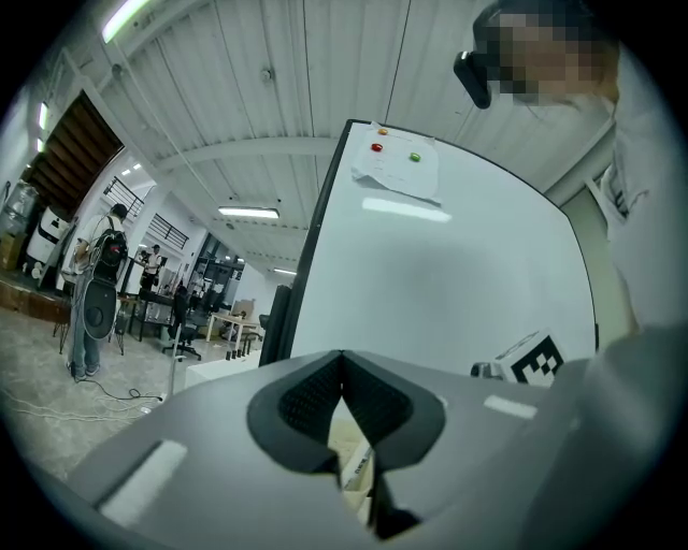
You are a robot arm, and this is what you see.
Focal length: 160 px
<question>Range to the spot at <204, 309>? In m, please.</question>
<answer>About 3.079 m</answer>
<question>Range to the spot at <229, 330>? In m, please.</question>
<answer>About 3.289 m</answer>
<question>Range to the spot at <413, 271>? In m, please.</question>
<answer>About 0.244 m</answer>
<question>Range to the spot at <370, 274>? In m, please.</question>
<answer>About 0.241 m</answer>
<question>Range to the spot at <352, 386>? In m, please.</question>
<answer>About 0.092 m</answer>
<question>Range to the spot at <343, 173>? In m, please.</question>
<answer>About 0.307 m</answer>
